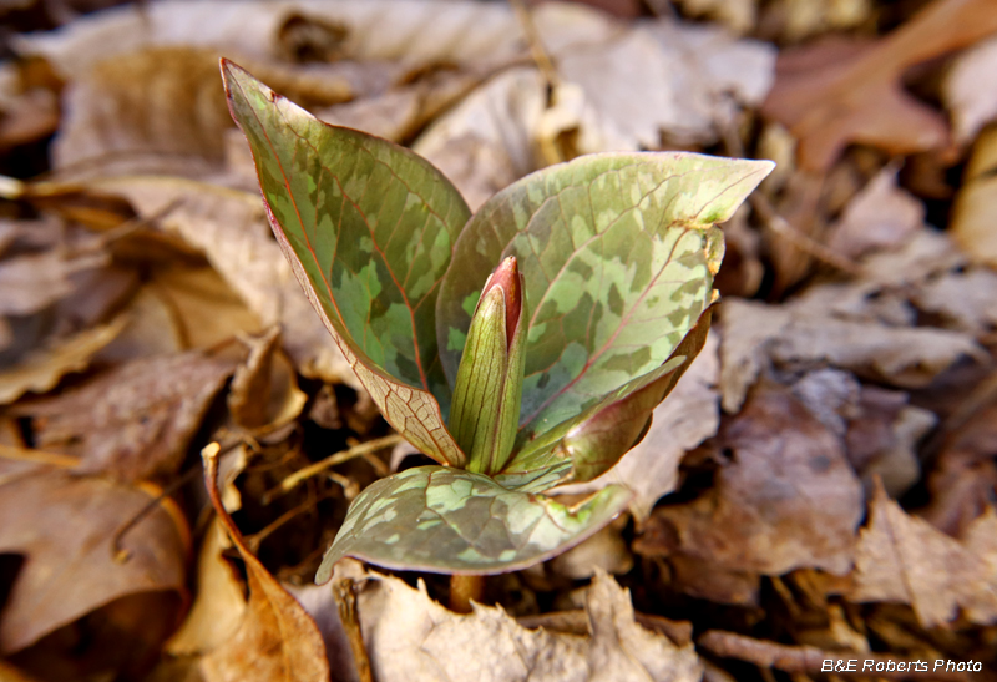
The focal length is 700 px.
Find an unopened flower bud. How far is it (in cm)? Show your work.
Location: (492, 373)
Opposite edges: (480, 473), (510, 256)
Size in the image = sqrt((510 - 480)**2 + (473 - 256)**2) = 219 px
Real size ~ 3.7 cm
Distance from the camera = focal length * real size / size in the image = 700 * 3.7 / 219 = 11.8 cm
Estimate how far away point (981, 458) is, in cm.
17.9
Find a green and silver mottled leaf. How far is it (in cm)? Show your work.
Location: (360, 247)
Opposite edges: (233, 64), (461, 464)
Size in the image = sqrt((461 - 233)**2 + (464 - 64)**2) = 460 px
Real size ~ 8.1 cm
Distance from the camera = focal length * real size / size in the image = 700 * 8.1 / 460 = 12.3 cm
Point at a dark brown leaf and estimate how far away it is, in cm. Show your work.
Location: (131, 415)
Opposite edges: (39, 445), (233, 368)
Size in the image = sqrt((233 - 39)**2 + (445 - 368)**2) = 209 px
Real size ~ 5.4 cm
Distance from the camera = focal length * real size / size in the image = 700 * 5.4 / 209 = 18.1 cm
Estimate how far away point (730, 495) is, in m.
0.161
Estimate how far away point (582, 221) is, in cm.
12.9
